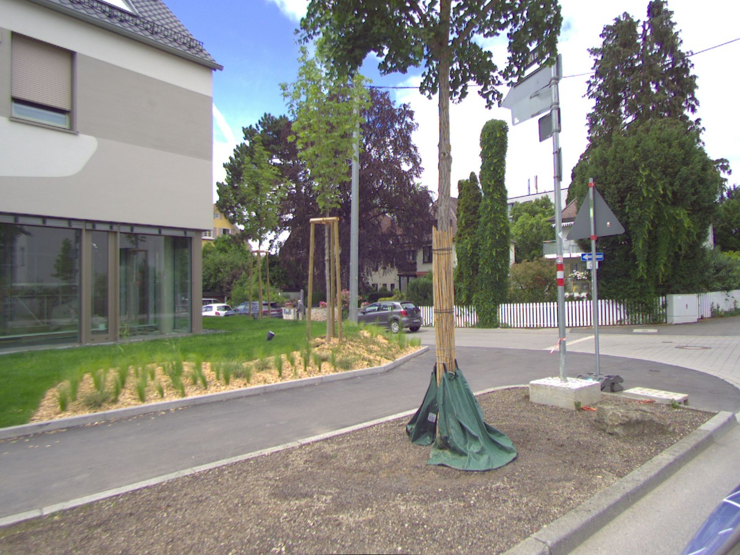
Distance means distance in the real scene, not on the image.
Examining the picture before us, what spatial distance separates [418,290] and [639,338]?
1118 cm

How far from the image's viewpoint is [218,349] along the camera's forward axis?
7.92 meters

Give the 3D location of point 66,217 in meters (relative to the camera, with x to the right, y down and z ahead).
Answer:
(-6.54, -1.25, 9.87)

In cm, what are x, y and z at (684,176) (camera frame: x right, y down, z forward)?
(1146, -355, 1673)

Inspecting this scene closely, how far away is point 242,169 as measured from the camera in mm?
15994

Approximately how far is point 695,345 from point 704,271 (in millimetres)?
8545

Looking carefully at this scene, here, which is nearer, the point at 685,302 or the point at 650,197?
the point at 650,197

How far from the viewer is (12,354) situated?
777 cm

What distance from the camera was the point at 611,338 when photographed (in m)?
14.6

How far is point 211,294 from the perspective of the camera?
50188mm

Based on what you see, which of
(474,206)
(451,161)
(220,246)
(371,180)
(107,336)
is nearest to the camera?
(451,161)

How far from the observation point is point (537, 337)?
15.8 m

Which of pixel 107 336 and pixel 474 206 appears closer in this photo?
pixel 107 336

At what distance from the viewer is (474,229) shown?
21378 mm

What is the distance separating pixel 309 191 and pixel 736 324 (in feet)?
88.1

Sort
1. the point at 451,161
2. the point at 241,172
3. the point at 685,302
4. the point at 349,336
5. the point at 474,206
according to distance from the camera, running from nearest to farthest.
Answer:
1. the point at 451,161
2. the point at 349,336
3. the point at 241,172
4. the point at 685,302
5. the point at 474,206

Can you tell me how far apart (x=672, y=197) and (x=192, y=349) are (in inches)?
687

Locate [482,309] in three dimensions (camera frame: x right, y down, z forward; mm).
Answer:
(5151, 1416, 21065)

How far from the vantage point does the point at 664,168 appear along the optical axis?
16928 millimetres

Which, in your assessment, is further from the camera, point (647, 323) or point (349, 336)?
point (647, 323)

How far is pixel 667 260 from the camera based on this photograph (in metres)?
17.3

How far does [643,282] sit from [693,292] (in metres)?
1.94

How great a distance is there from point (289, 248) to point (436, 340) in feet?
80.2
